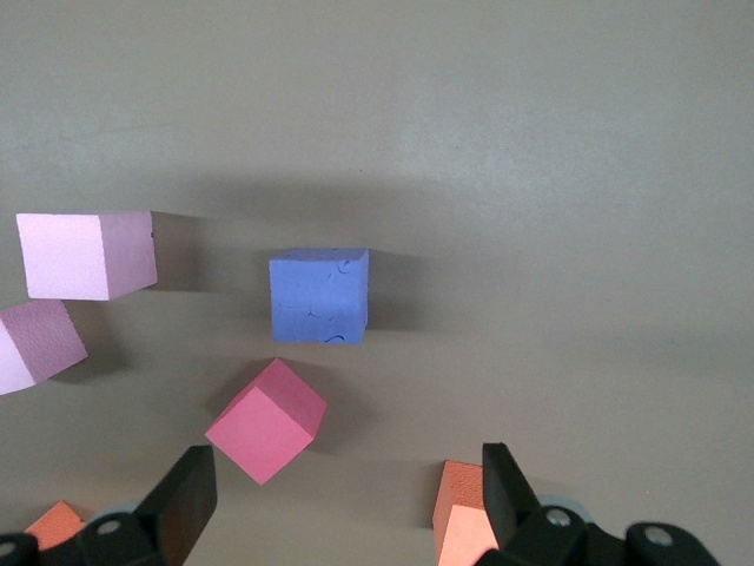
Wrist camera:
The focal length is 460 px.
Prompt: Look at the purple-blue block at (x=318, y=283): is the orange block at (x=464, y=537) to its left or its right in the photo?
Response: right

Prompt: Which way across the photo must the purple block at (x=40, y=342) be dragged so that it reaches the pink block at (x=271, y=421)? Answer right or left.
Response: right

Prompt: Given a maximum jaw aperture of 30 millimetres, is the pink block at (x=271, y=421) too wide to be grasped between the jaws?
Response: yep

